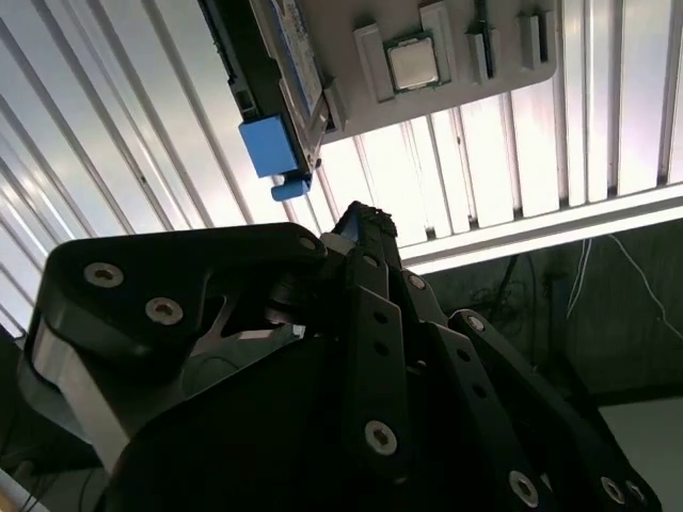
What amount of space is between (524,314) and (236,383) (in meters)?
1.568

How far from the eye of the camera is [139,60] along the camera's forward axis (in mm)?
330

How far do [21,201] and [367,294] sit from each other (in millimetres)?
439

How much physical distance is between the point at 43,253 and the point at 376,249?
0.436 meters

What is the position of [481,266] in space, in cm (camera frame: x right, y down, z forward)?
(46.6, 4.0, 138.6)

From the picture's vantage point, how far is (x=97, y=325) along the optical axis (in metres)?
0.067

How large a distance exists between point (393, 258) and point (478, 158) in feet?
0.839

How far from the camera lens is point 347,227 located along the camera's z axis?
0.158 metres

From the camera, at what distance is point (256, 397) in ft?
0.229

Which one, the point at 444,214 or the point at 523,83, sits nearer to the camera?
the point at 523,83

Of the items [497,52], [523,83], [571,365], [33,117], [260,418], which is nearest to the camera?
[260,418]

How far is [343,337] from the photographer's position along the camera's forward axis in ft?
0.290

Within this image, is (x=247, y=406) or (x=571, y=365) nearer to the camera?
(x=247, y=406)

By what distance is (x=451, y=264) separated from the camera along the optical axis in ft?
1.356

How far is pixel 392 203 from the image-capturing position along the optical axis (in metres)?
0.385

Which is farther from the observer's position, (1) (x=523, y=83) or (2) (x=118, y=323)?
(1) (x=523, y=83)

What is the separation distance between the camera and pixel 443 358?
9.1 centimetres

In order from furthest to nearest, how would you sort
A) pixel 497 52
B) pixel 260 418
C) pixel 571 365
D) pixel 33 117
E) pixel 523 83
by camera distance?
pixel 571 365 > pixel 33 117 > pixel 523 83 > pixel 497 52 > pixel 260 418

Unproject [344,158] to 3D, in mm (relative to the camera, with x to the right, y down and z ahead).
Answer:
(4, -82, 364)

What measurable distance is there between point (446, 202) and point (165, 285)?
1.106 ft

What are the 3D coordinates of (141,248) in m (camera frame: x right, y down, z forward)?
(-0.039, -0.001, 0.082)

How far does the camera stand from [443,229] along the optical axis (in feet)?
1.298

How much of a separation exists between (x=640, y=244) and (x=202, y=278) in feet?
5.204
